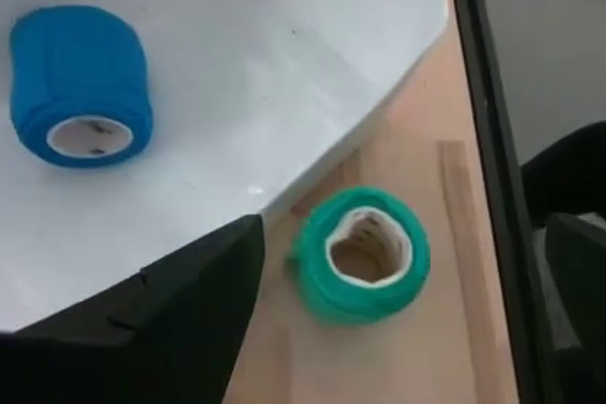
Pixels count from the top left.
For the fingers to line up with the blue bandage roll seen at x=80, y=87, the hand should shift 12 centimetres left.
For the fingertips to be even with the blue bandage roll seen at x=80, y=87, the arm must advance 8 centimetres.
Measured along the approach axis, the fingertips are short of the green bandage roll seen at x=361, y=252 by 9 centimetres.
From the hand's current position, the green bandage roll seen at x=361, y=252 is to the left.
